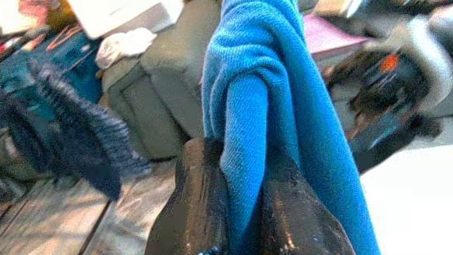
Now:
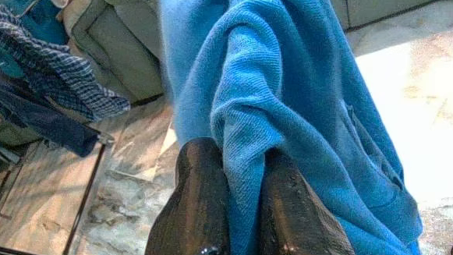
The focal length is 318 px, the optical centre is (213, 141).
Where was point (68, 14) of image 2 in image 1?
[108, 75]
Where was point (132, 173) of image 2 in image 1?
[135, 230]
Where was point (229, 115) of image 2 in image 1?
moved
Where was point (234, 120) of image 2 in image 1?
moved
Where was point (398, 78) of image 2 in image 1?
[406, 184]
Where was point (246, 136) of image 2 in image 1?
moved
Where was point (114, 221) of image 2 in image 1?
out of view
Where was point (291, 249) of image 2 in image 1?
on the gripper
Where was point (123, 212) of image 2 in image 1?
out of view
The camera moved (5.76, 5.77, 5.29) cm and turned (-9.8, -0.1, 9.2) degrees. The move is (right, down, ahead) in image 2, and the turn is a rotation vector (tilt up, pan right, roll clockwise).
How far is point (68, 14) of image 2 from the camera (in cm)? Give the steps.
Match in image 1: (108, 75)
Lens distortion: small
Corrected for the turn = (108, 75) rotated by (9.8, 0.1, -9.2) degrees = (90, 35)
Parallax in x = 90 - 68 = 22 px
Pixels from centre = 90 - 213 = -123 px
Depth = (focal length · move right - pixels from centre · move ahead) / parallax = (318 · 5.76 - (-123) · 5.29) / 22 = (1831.68 - (-650.67)) / 22 = 2482.35 / 22 = 112.8 cm
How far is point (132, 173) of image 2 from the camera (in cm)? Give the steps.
Match in image 1: (135, 230)
Lens distortion: small
Corrected for the turn = (135, 230) rotated by (9.8, 0.1, -9.2) degrees = (149, 184)
Parallax in x = 149 - 132 = 17 px
Pixels from centre = 149 - 213 = -64 px
Depth = (focal length · move right - pixels from centre · move ahead) / parallax = (318 · 5.76 - (-64) · 5.29) / 17 = (1831.68 - (-338.56)) / 17 = 2170.24 / 17 = 127.7 cm
